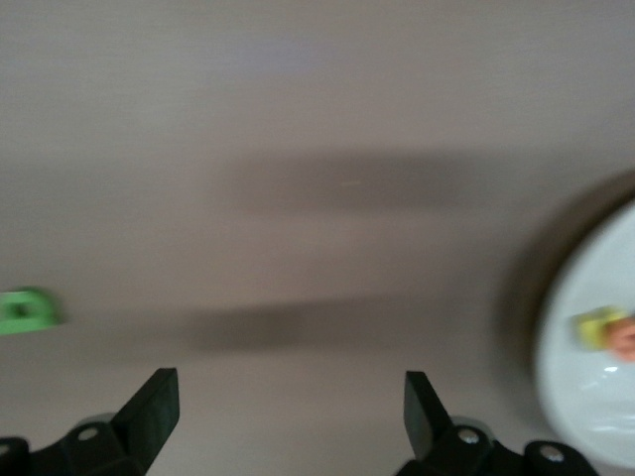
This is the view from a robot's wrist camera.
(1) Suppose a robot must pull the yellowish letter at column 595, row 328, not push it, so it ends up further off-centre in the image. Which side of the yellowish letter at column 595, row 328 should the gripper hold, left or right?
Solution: right
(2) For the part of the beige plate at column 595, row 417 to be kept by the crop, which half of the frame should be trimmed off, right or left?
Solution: left
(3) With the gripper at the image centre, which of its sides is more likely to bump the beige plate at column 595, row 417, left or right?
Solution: right
